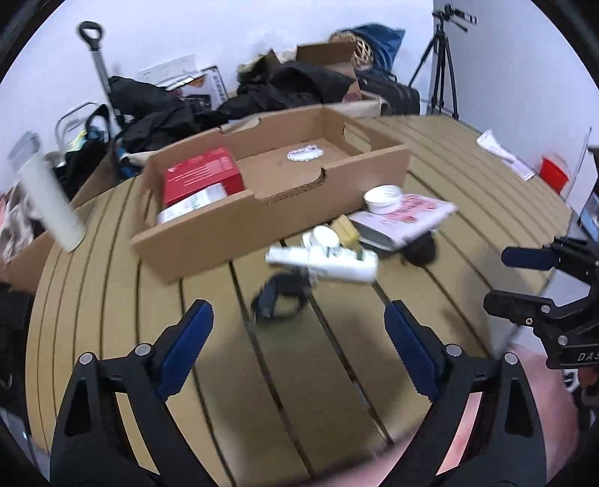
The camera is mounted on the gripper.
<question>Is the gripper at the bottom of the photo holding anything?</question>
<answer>No, its two fingers are open with nothing gripped between them.</answer>
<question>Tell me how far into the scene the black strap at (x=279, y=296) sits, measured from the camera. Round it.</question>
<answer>roughly 8 in</answer>
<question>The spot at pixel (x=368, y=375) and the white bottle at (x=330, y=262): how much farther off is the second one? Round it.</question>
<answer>roughly 2 in</answer>
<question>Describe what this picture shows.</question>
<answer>A black gripper with blue pads faces a slatted wooden table holding an open cardboard box and various small items, with more clutter and a tripod behind it.</answer>
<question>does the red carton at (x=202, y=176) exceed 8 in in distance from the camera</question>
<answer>yes</answer>
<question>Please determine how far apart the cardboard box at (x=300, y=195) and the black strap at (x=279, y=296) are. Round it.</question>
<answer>roughly 4 in</answer>
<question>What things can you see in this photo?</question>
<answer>Slatted table, cardboard boxes, red box, white tube-shaped item, packet, tripod, black gripper fingers</answer>
